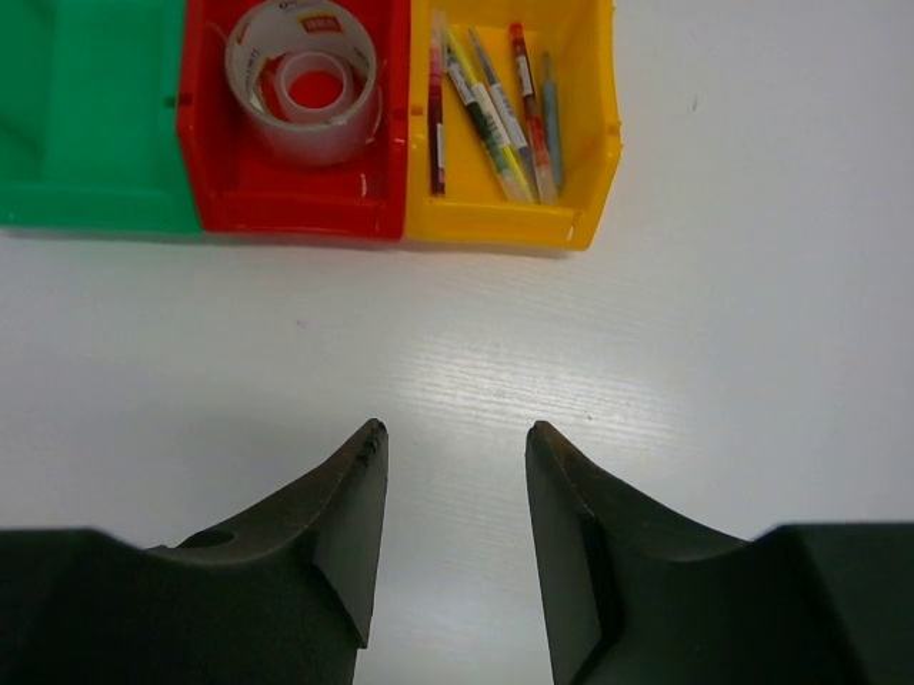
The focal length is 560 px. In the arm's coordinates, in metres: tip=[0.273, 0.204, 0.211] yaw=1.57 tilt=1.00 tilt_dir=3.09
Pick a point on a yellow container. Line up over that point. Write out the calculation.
Yellow container: pixel (573, 29)
Going straight down, the gripper lands at: (431, 435)
Offset right in the image ≈ 0.090 m
Offset up in the image ≈ 0.261 m
Image right, in the arm's axes = (cos(yaw), sin(yaw)) = (cos(1.57), sin(1.57)) = (0.001, 1.000)
Image up, in the arm's axes = (-sin(yaw), cos(yaw)) = (-1.000, 0.001)
Move = offset right * image right + offset up * image up = 0.090 * (0.001, 1.000) + 0.261 * (-1.000, 0.001) = (-0.261, 0.090) m
Target = tip + move = (0.273, 0.204) + (-0.261, 0.090) = (0.012, 0.294) m
Length of the move = sqrt((-0.261)^2 + 0.090^2) = 0.276 m
Lined up before the move (within 0.02 m)? 0.276 >= 0.02, so no
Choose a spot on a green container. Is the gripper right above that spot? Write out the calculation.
Green container: pixel (90, 153)
Going straight down, the gripper lands at: (431, 435)
Offset right in the image ≈ -0.218 m
Offset up in the image ≈ 0.178 m
Image right, in the arm's axes = (cos(yaw), sin(yaw)) = (cos(1.57), sin(1.57)) = (0.001, 1.000)
Image up, in the arm's axes = (-sin(yaw), cos(yaw)) = (-1.000, 0.001)
Move = offset right * image right + offset up * image up = -0.218 * (0.001, 1.000) + 0.178 * (-1.000, 0.001) = (-0.178, -0.218) m
Target = tip + move = (0.273, 0.204) + (-0.178, -0.218) = (0.095, -0.014) m
Length of the move = sqrt((-0.178)^2 + (-0.218)^2) = 0.281 m
Lined up (within 0.02 m)? 0.281 >= 0.02, so no
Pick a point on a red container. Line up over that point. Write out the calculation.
Red container: pixel (249, 193)
Going straight down, the gripper lands at: (431, 435)
Offset right in the image ≈ -0.105 m
Offset up in the image ≈ 0.135 m
Image right, in the arm's axes = (cos(yaw), sin(yaw)) = (cos(1.57), sin(1.57)) = (0.001, 1.000)
Image up, in the arm's axes = (-sin(yaw), cos(yaw)) = (-1.000, 0.001)
Move = offset right * image right + offset up * image up = -0.105 * (0.001, 1.000) + 0.135 * (-1.000, 0.001) = (-0.135, -0.105) m
Target = tip + move = (0.273, 0.204) + (-0.135, -0.105) = (0.138, 0.099) m
Length of the move = sqrt((-0.135)^2 + (-0.105)^2) = 0.171 m
Lined up before the move (within 0.02 m)? 0.171 >= 0.02, so no
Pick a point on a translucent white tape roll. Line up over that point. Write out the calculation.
Translucent white tape roll: pixel (287, 27)
Going straight down, the gripper lands at: (431, 435)
Offset right in the image ≈ -0.088 m
Offset up in the image ≈ 0.240 m
Image right, in the arm's axes = (cos(yaw), sin(yaw)) = (cos(1.57), sin(1.57)) = (0.001, 1.000)
Image up, in the arm's axes = (-sin(yaw), cos(yaw)) = (-1.000, 0.001)
Move = offset right * image right + offset up * image up = -0.088 * (0.001, 1.000) + 0.240 * (-1.000, 0.001) = (-0.240, -0.088) m
Target = tip + move = (0.273, 0.204) + (-0.240, -0.088) = (0.033, 0.116) m
Length of the move = sqrt((-0.240)^2 + (-0.088)^2) = 0.256 m
Lined up before the move (within 0.02 m)? 0.256 >= 0.02, so no
